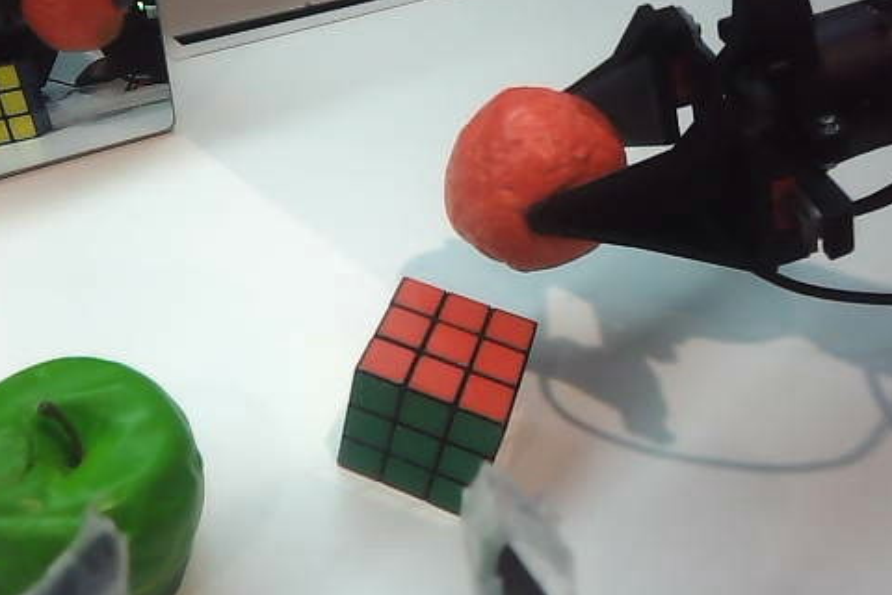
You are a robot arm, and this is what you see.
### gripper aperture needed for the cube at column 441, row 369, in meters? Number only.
0.06

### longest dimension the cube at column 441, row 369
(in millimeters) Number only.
77

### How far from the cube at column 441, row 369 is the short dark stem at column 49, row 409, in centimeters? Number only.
13

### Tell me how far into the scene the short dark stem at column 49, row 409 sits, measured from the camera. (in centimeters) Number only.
24

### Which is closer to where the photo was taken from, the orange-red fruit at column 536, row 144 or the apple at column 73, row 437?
apple

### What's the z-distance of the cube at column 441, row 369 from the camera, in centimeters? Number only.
30

